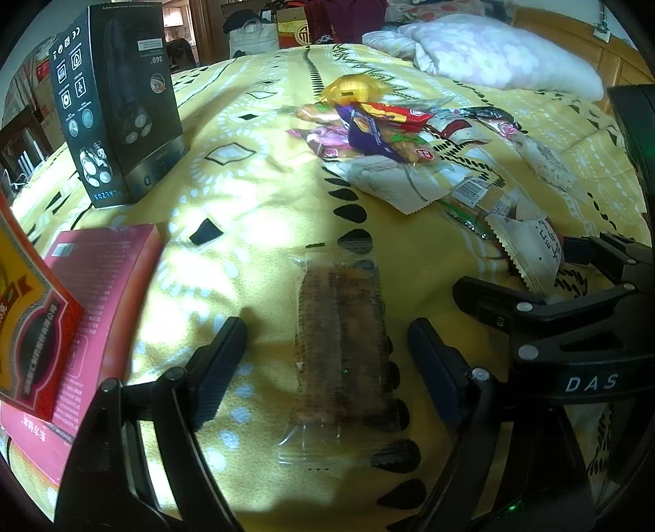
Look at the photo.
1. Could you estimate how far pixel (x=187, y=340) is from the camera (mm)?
It's 99 mm away.
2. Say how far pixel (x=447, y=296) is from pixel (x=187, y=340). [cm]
12.4 cm
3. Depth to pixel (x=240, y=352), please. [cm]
Around 9.4 cm.
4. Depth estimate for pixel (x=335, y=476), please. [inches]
It's roughly 2.5 in from the lens.
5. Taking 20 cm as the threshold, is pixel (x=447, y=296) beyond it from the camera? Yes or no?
No.
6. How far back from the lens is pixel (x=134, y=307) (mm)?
107 mm, roughly.
